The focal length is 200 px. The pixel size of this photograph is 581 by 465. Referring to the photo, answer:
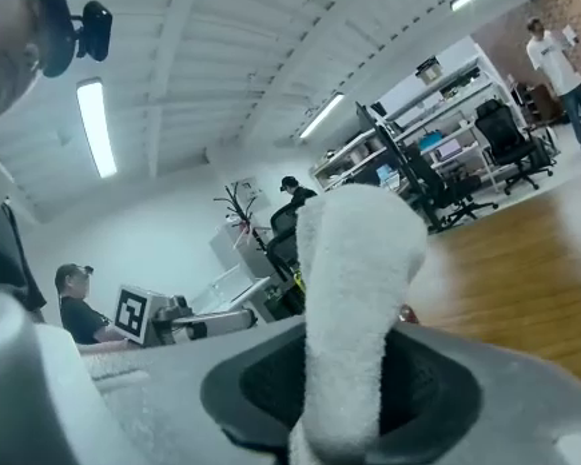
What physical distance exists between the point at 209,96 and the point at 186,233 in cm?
176.2

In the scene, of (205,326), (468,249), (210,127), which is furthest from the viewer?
(210,127)

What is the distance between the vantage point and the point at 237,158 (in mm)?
3427

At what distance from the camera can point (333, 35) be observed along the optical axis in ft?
6.124

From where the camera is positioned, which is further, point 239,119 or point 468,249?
point 239,119

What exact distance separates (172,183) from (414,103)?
3.977 metres

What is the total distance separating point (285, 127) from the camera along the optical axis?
3760mm

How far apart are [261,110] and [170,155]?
1518mm

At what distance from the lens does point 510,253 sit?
0.268m

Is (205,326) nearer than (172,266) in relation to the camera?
Yes

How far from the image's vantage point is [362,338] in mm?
83

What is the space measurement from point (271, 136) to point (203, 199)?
188.1 cm

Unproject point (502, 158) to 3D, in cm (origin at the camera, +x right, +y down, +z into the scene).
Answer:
(238.7, -84.4, 140.0)

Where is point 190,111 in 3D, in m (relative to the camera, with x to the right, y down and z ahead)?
(-1.327, -1.456, 2.280)

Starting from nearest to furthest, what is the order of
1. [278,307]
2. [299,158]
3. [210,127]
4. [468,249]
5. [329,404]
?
[329,404] → [468,249] → [278,307] → [210,127] → [299,158]

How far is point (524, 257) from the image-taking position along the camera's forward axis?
0.755ft

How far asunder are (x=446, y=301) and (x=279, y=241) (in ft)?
3.249

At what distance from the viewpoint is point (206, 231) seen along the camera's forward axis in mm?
2902

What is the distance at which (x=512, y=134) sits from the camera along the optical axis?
1.318 metres

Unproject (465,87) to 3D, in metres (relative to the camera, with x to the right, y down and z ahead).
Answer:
(2.436, -2.157, 1.783)

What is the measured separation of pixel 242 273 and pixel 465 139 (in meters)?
4.700

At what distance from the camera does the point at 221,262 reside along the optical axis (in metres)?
2.804

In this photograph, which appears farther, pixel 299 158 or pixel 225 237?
pixel 299 158
